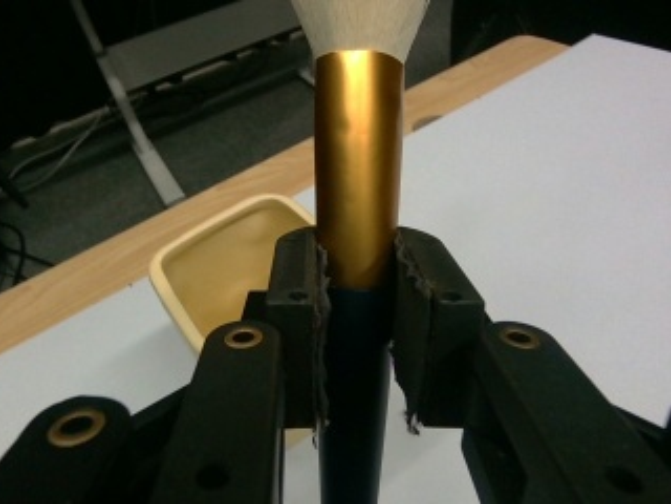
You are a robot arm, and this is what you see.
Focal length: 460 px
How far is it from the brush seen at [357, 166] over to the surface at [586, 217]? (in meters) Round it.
Approximately 0.34 m.
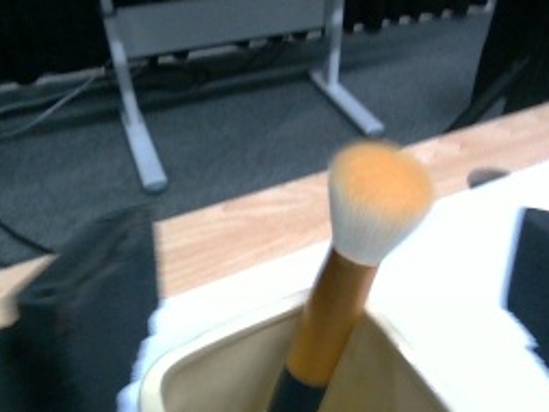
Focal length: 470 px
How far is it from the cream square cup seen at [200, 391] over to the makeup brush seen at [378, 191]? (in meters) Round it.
Approximately 0.09 m.
